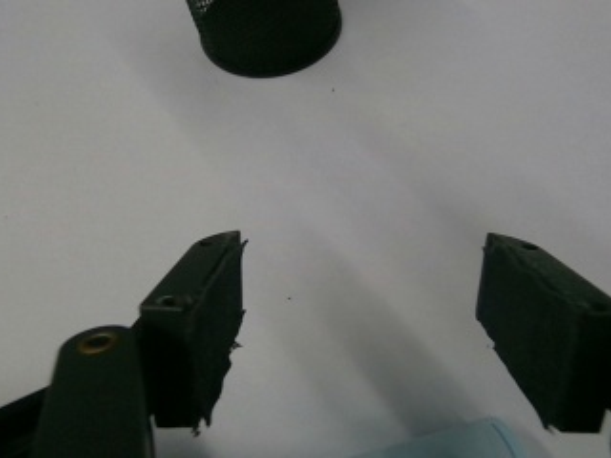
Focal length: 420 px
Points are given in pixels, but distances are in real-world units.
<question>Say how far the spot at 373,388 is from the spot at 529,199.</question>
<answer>It comes to 10.3 centimeters.</answer>
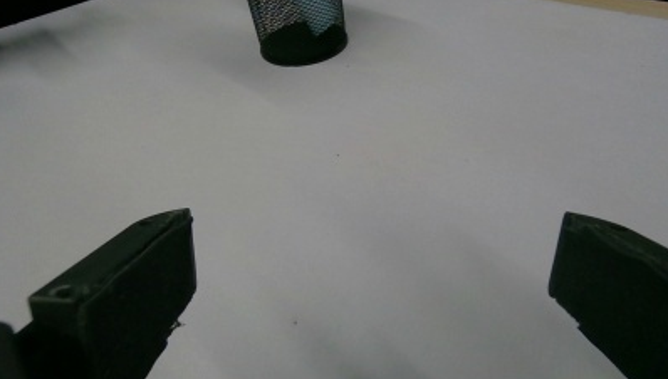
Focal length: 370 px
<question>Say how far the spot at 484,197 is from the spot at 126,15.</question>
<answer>It comes to 50.5 centimeters.</answer>
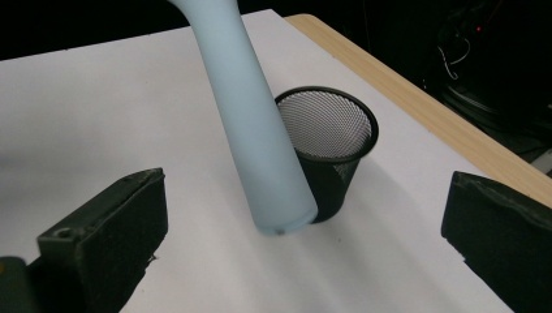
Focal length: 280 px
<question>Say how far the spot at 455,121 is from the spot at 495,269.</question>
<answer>It comes to 41.1 centimeters.</answer>
